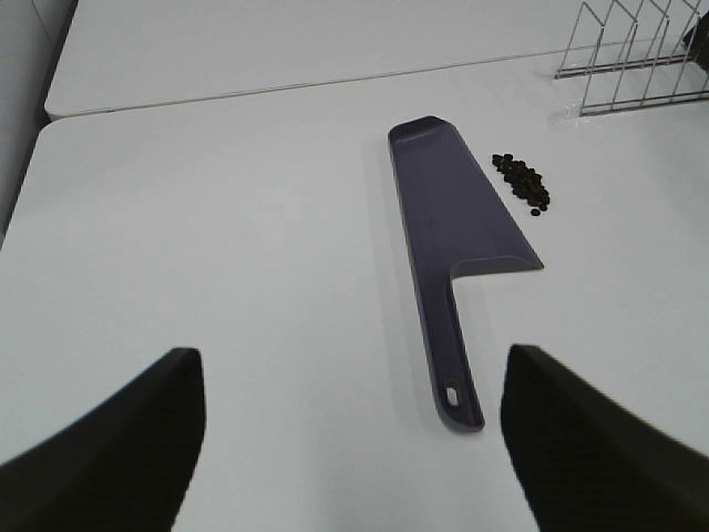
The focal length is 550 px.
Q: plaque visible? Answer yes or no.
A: no
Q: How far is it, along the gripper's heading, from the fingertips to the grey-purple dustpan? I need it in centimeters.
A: 41.0 cm
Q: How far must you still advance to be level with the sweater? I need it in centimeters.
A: no sweater visible
